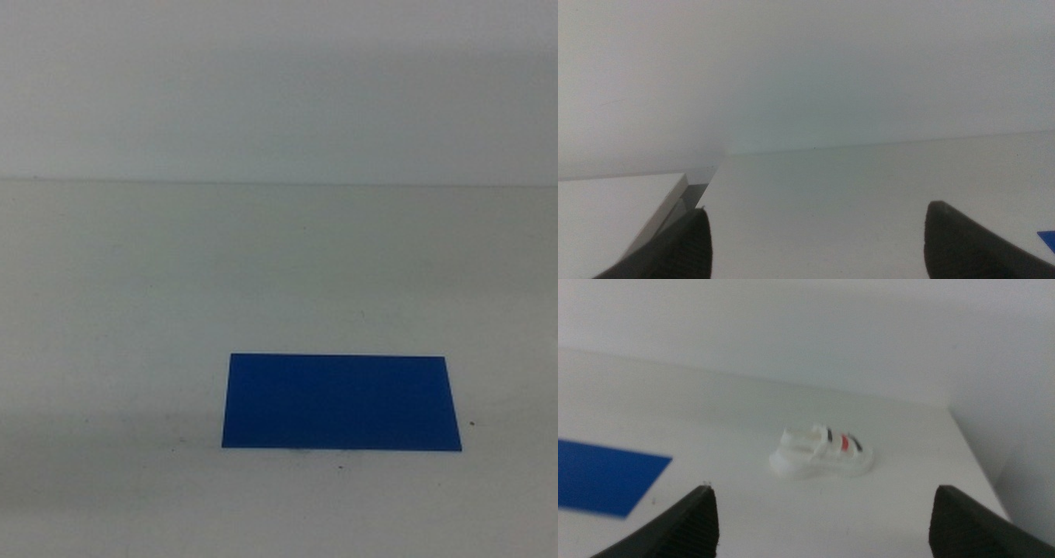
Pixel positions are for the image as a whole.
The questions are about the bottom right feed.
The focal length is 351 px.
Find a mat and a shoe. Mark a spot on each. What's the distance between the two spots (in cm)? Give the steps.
Mat: pixel (605, 476), depth ≈ 36.8 cm
Shoe: pixel (820, 453), depth ≈ 41.8 cm
Gap in the image plane ≈ 22.7 cm
Depth gap = 41.8 − 36.8 = 5.0 cm
Straight-line distance = √(gap in the image plane² + depth gap²) = √(22.7² + 5.0²) = 23.2 cm
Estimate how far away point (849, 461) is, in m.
0.43
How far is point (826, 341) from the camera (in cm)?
61.4
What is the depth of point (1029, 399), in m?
0.63
